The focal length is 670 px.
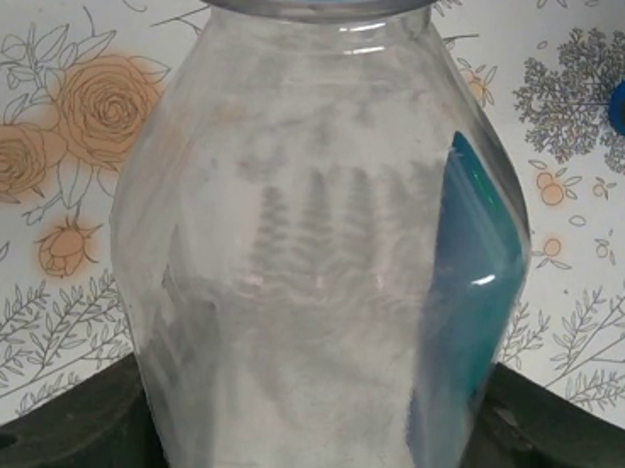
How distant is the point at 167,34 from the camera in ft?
0.860

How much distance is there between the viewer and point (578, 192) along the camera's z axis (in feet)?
1.007

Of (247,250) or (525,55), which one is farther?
(525,55)

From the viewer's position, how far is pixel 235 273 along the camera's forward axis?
0.082 meters

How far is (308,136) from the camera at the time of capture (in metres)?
0.080

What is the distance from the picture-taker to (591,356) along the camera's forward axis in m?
0.312

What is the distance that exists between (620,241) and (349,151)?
10.76 inches

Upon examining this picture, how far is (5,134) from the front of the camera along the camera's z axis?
0.820 ft

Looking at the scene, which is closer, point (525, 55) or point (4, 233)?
point (4, 233)

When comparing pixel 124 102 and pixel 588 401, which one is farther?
pixel 588 401

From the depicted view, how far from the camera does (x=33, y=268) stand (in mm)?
254

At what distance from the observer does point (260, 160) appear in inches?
3.16

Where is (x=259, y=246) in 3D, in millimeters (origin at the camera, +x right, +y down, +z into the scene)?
(-6, 2, 81)

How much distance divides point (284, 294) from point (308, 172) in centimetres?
1.5

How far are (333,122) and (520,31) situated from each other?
0.248 metres

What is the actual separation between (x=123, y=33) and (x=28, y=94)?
0.141 feet

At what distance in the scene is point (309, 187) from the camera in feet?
0.261

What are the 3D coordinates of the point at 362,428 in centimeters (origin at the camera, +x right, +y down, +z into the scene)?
(0.7, 2.6, 9.0)

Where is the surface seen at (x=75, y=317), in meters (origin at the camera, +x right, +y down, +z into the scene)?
(-0.092, 0.033, 0.258)

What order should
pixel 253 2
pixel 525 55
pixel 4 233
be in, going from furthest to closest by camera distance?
pixel 525 55, pixel 4 233, pixel 253 2

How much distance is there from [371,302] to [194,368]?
0.025m

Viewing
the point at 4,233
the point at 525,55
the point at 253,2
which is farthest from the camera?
the point at 525,55
